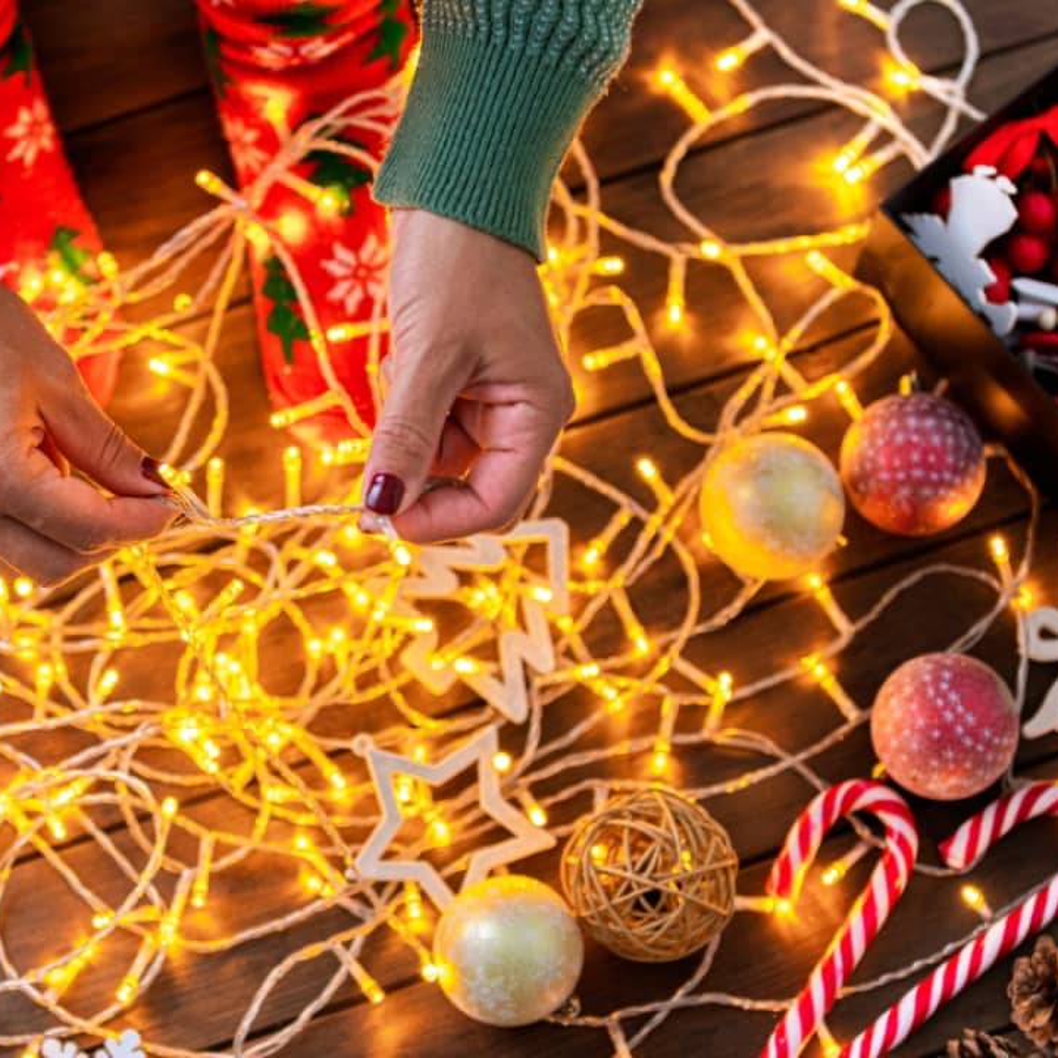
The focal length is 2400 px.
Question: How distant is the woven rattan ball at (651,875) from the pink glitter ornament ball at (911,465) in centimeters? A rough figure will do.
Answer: Just about 24 centimeters.

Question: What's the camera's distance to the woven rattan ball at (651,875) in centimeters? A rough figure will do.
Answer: Approximately 104 centimeters.

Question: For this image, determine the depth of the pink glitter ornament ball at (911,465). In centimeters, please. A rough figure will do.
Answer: The pink glitter ornament ball at (911,465) sits about 111 centimeters away.

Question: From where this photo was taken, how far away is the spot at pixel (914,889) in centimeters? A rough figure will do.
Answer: Depth: 111 centimeters.

